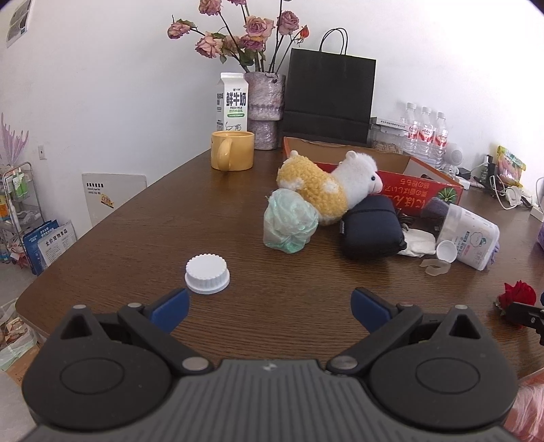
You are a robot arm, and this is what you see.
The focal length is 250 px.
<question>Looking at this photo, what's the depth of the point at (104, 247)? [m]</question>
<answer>0.255m.</answer>
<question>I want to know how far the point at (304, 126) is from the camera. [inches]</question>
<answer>27.6in.</answer>
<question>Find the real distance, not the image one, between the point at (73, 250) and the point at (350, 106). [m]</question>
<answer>0.729m.</answer>
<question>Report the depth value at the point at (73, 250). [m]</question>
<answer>0.241m.</answer>
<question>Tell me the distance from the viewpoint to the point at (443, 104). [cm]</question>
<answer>67.3cm.</answer>
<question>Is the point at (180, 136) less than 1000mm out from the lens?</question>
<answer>Yes.</answer>
